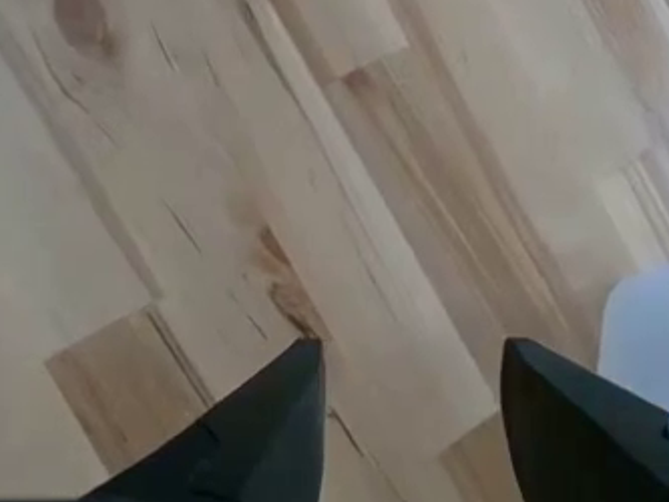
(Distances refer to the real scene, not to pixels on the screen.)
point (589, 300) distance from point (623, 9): 13.8 centimeters.
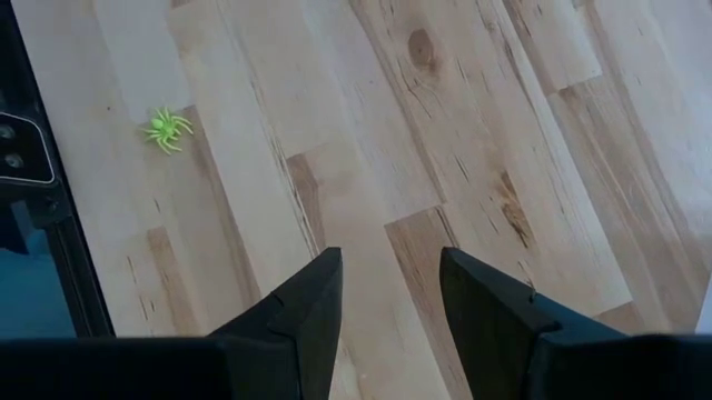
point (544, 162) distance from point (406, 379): 16.6 centimeters.
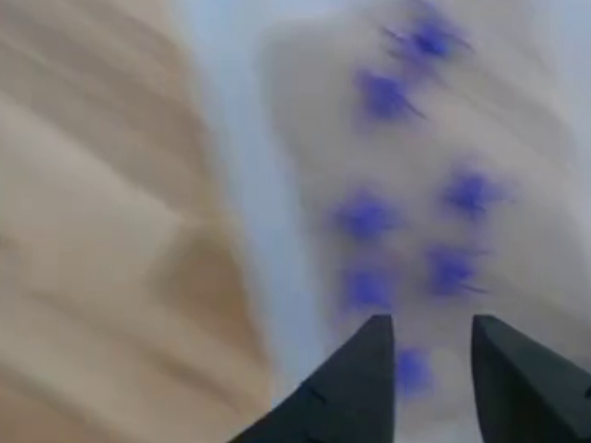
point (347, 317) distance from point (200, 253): 6.3 centimeters.
